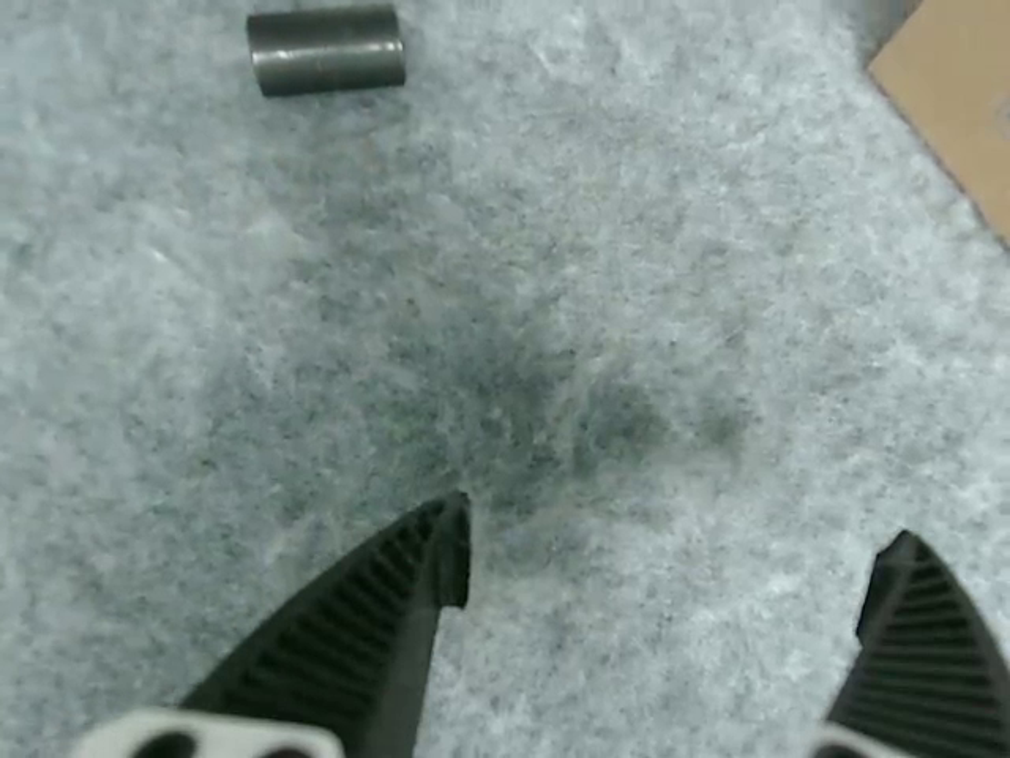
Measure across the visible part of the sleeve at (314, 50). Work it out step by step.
Actual size ≈ 3.4 cm
Opposite edges: (251, 56), (402, 44)
Size in the image = √((402 − 251)² + (56 − 44)²) = 151 px
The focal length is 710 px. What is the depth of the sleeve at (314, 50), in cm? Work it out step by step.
Distance = focal length × actual size ÷ size in the image = 710 × 3.4 ÷ 151 = 16.0 cm
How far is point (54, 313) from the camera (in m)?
0.152
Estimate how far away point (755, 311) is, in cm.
17.4
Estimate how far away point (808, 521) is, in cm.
16.2
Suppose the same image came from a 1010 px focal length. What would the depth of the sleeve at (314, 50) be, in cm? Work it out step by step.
Distance = focal length × actual size ÷ size in the image = 1010 × 3.4 ÷ 151 = 22.7 cm
